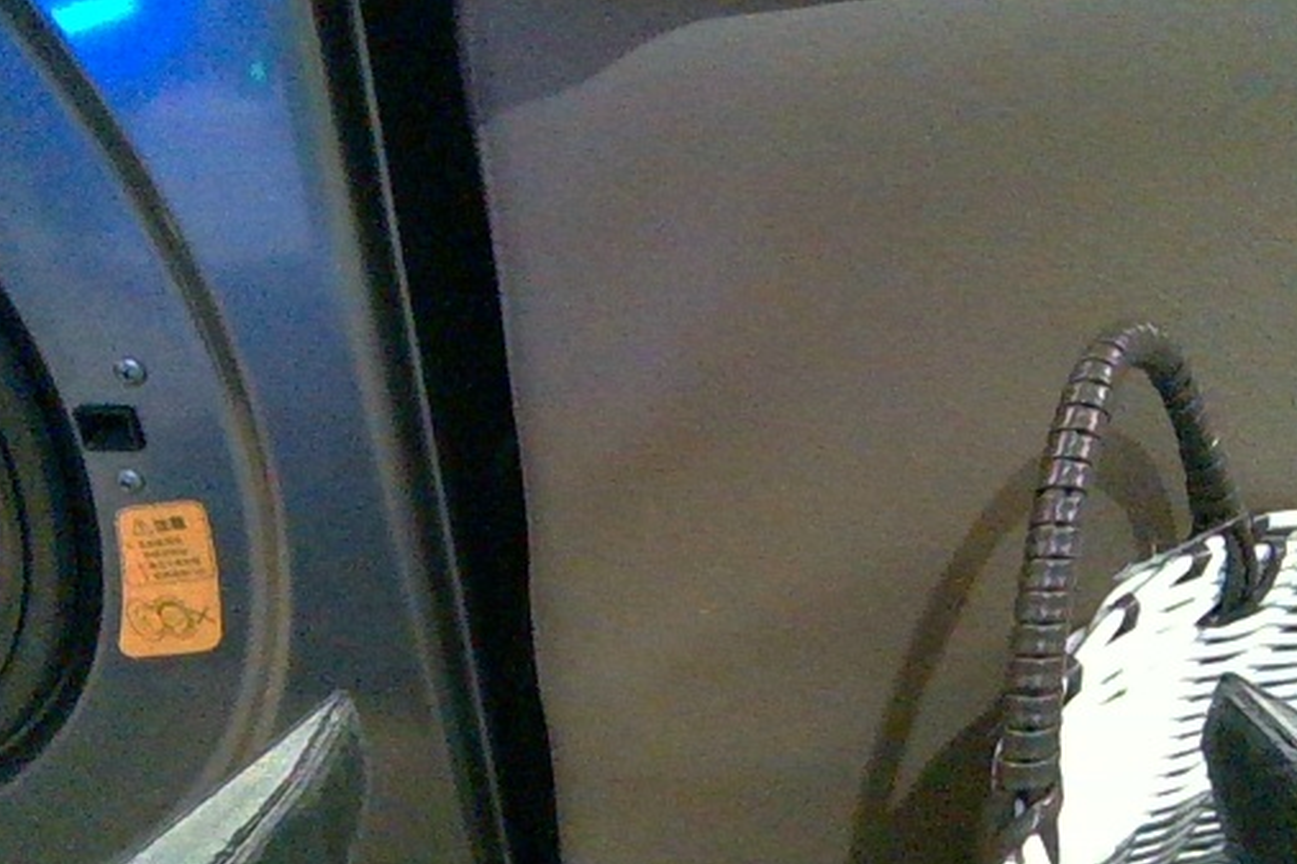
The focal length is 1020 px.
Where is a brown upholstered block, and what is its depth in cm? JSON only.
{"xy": [883, 367], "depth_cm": 29.8}
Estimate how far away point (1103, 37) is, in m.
0.256
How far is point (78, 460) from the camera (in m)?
0.318
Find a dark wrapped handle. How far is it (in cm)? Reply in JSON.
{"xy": [1062, 549], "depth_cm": 19.3}
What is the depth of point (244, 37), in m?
0.246
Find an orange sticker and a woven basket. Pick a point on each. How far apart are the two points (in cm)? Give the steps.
Orange sticker: at (173, 580), depth: about 32.6 cm
Woven basket: at (1164, 701), depth: about 29.2 cm
Difference in the image plane: about 30.4 cm
Depth difference = 32.6 - 29.2 = 3.4 cm
Total distance = sqrt(difference in the image plane^2 + depth difference^2) = sqrt(30.4^2 + 3.4^2) = 30.6 cm
